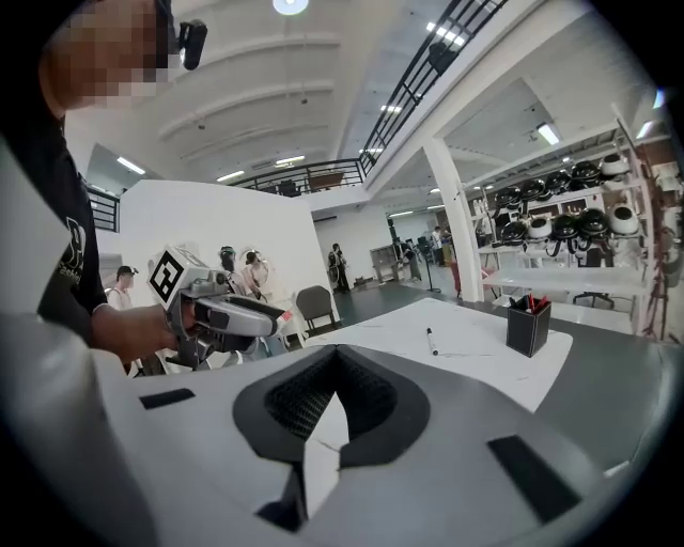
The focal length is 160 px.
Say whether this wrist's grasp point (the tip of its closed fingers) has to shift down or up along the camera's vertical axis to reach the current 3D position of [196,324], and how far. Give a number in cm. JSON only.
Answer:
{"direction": "down", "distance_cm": 2.5}

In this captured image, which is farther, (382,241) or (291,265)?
(382,241)

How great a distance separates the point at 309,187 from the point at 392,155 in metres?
2.411

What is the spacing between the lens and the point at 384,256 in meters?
4.737

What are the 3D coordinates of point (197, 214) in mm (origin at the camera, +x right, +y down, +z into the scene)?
(-2167, -840, 1937)

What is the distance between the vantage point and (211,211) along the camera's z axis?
200.0 cm

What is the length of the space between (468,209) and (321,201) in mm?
3165

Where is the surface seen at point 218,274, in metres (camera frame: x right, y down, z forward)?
(-0.189, 0.008, 0.221)

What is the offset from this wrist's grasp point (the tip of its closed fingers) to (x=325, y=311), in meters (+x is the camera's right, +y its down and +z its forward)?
(-0.164, 0.494, 1.924)

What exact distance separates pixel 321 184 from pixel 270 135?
3.241m

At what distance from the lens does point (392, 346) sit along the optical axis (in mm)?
517

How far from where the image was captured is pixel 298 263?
7.709ft

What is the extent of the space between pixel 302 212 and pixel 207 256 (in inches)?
62.48

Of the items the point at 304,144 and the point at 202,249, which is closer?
the point at 202,249

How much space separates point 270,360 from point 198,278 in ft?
0.626

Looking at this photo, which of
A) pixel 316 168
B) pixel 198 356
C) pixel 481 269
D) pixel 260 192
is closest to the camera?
pixel 198 356

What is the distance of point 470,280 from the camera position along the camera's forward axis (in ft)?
6.017

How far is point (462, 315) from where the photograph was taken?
0.542 m

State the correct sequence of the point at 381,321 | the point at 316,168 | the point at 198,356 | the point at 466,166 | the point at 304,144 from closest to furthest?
the point at 198,356 → the point at 381,321 → the point at 466,166 → the point at 316,168 → the point at 304,144

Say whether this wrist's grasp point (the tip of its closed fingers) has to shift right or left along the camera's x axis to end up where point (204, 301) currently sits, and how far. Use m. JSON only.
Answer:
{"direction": "left", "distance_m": 0.168}

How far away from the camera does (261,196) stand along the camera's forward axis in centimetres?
221.7

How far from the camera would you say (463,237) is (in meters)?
1.807

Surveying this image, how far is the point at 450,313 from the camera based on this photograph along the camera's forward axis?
59.3 cm

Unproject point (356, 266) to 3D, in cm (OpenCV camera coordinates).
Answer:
(53.1, -7.3, 481.9)

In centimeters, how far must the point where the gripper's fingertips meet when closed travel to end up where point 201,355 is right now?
19.9

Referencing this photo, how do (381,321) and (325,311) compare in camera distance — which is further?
(325,311)

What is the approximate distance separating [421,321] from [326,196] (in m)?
3.916
